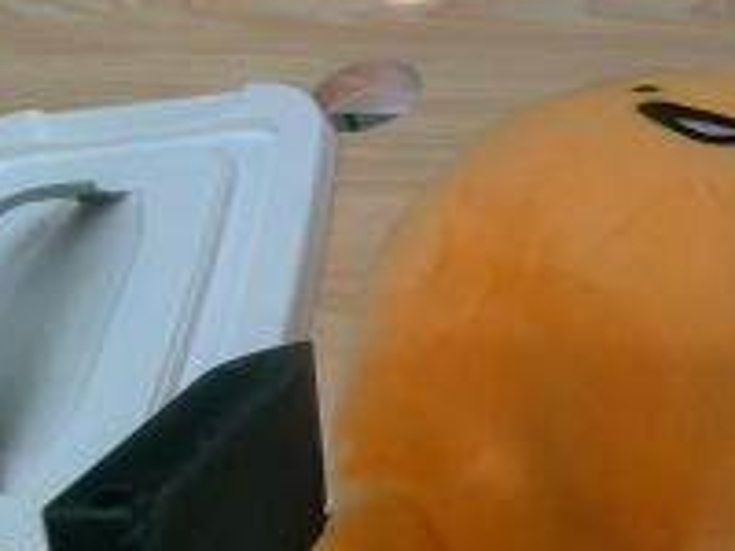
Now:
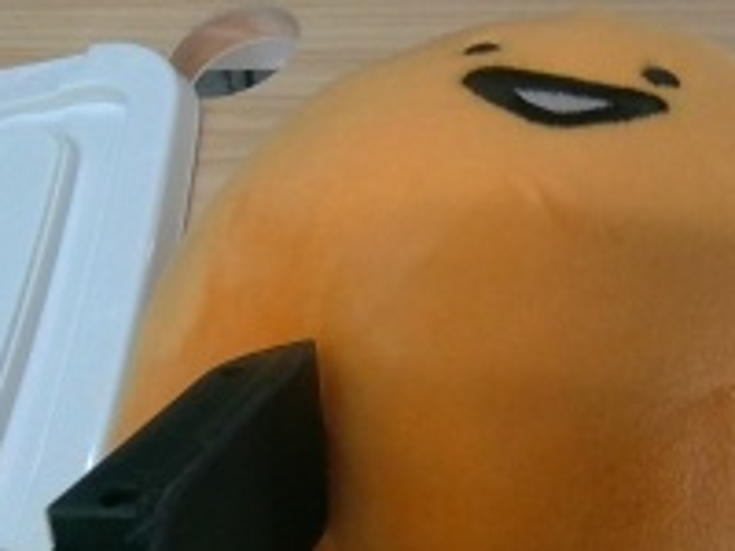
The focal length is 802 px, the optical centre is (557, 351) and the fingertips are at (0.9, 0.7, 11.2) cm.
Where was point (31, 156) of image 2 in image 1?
[197, 170]
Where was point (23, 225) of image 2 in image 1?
[192, 225]
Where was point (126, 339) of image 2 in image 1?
[285, 317]
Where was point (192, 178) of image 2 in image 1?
[332, 195]
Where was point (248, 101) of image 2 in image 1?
[376, 136]
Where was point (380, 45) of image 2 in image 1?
[490, 97]
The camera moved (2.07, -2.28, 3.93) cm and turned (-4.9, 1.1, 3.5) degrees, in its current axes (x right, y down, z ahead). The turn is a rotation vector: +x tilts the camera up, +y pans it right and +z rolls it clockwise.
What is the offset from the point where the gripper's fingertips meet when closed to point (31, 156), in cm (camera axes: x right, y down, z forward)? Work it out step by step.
In image 1: (197, 170)
Lens distortion: small
With the camera's turn undone = (197, 170) rotated by (4.9, -1.1, -3.5) degrees = (157, 118)
Shift in x = 157 − 31 = 126 px
Pixels from centre = 157 − 557 = -400 px
Depth = (focal length × move right − pixels from centre × move ahead) / shift = (802 × 2.07 − (-400) × 3.93) / 126 = (1660.14 − (-1572)) / 126 = 3232.14 / 126 = 25.7 cm
Right of the camera ≈ -17.1 cm
Down from the camera ≈ -6.3 cm
Offset = (right, down, depth) − fingertips = (-17.1, -6.3, 25.7) − (0.9, 0.7, 11.2) = (-18.0, -7.0, 14.5) cm
Between the fingers? no
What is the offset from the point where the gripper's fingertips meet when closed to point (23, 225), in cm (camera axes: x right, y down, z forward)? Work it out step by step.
In image 1: (192, 225)
Lens distortion: small
With the camera's turn undone = (192, 225) rotated by (4.9, -1.1, -3.5) degrees = (158, 176)
Shift in x = 158 − 23 = 135 px
Pixels from centre = 158 − 557 = -399 px
Depth = (focal length × move right − pixels from centre × move ahead) / shift = (802 × 2.07 − (-399) × 3.93) / 135 = (1660.14 − (-1568.07)) / 135 = 3228.21 / 135 = 23.9 cm
Right of the camera ≈ -16.1 cm
Down from the camera ≈ -3.8 cm
Offset = (right, down, depth) − fingertips = (-16.1, -3.8, 23.9) − (0.9, 0.7, 11.2) = (-17.0, -4.5, 12.7) cm
Between the fingers? no
